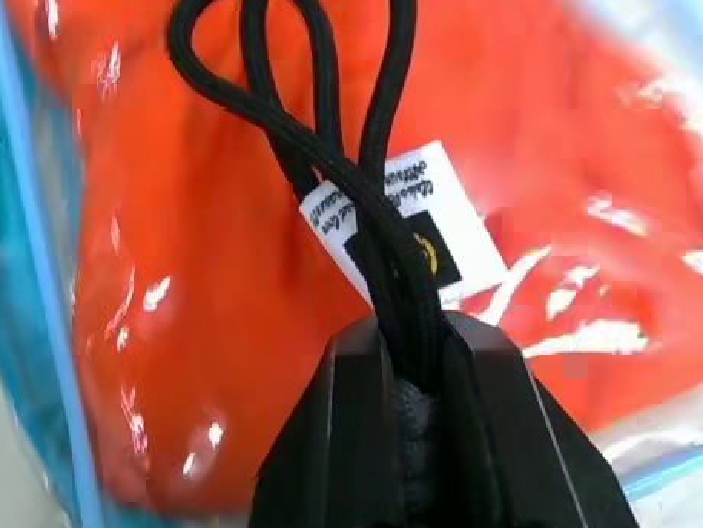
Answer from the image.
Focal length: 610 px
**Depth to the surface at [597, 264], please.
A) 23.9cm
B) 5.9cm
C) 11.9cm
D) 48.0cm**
C

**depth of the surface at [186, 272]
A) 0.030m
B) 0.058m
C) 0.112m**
C

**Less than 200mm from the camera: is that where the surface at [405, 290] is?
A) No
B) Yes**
B

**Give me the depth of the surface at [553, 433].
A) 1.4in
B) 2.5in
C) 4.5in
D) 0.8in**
B

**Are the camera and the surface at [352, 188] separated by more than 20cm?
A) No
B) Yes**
A

